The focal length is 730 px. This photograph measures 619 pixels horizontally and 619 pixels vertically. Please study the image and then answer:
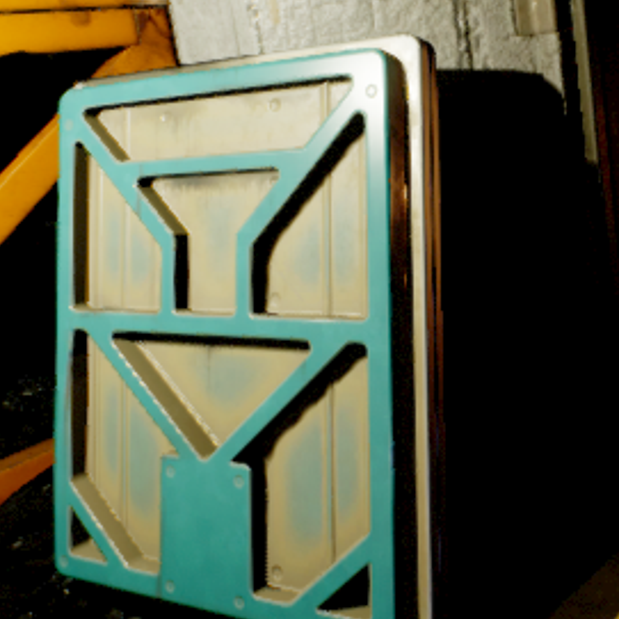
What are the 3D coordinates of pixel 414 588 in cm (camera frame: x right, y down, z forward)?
(35, 85, 245)

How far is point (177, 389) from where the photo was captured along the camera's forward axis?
9.75 feet

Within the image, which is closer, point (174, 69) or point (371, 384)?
point (371, 384)

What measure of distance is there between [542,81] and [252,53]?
1.14 metres

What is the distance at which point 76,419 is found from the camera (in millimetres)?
3172

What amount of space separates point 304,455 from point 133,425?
2.57 ft

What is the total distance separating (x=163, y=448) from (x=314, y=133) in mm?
1330

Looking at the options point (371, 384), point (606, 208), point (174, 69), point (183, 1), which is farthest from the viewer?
point (183, 1)

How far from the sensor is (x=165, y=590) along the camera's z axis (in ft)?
9.60

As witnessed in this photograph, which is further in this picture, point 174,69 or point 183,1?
point 183,1

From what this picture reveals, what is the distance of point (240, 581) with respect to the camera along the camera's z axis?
2.72 m

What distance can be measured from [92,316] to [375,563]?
4.66 ft

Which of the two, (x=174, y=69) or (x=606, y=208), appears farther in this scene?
(x=174, y=69)

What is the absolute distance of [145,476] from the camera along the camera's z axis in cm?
306

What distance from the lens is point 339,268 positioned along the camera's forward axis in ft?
8.09

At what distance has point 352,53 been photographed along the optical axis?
227cm

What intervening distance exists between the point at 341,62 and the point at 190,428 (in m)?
1.41

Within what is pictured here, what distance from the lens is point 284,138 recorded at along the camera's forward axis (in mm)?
2547

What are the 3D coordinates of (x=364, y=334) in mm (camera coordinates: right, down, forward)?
(183, 65, 2347)

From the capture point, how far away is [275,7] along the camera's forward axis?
2.75m

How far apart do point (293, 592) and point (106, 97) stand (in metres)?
1.91

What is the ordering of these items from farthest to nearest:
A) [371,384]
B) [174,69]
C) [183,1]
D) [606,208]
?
[183,1]
[174,69]
[606,208]
[371,384]

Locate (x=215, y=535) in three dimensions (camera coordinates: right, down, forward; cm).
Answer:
(-28, 73, 277)
